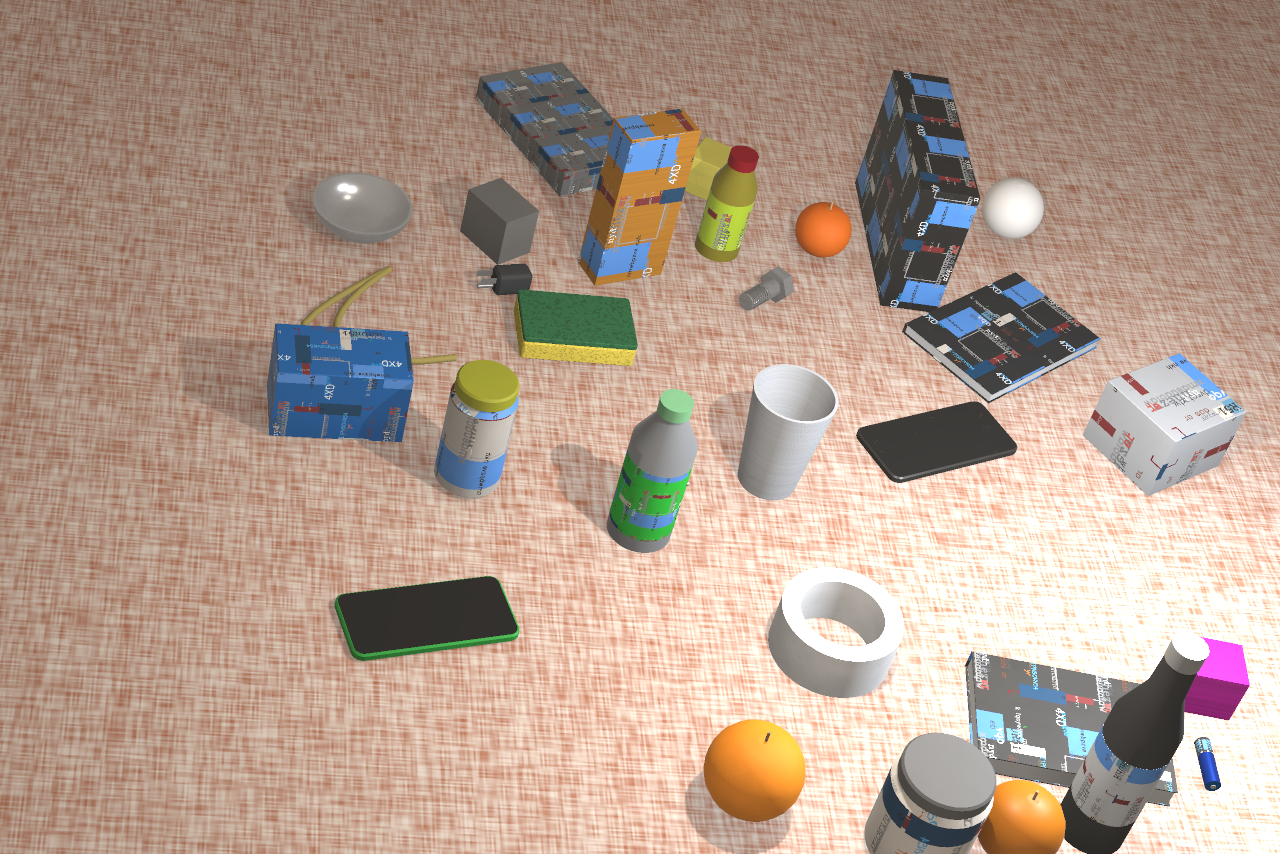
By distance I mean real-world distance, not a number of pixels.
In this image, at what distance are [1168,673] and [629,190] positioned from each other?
0.760 meters

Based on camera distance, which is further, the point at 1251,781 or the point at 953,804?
the point at 1251,781

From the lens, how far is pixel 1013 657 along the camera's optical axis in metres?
2.044

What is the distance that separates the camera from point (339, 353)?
2.034 meters

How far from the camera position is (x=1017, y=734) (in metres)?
1.948

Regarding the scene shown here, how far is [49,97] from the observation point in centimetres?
234.7

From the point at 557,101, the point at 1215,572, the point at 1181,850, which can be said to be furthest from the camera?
the point at 557,101

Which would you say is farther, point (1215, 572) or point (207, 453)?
point (1215, 572)

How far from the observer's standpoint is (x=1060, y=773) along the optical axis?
1933 millimetres

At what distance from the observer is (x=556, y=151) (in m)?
2.414

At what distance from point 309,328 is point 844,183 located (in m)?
0.745

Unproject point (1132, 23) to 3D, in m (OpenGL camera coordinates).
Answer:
(0.642, 0.526, -2.954)

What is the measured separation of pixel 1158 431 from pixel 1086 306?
0.941ft

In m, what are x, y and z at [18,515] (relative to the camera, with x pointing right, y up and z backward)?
(-0.525, -0.075, -1.915)

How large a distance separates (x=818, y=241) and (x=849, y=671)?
60.9 cm

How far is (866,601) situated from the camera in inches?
78.76

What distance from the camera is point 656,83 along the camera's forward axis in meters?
2.610
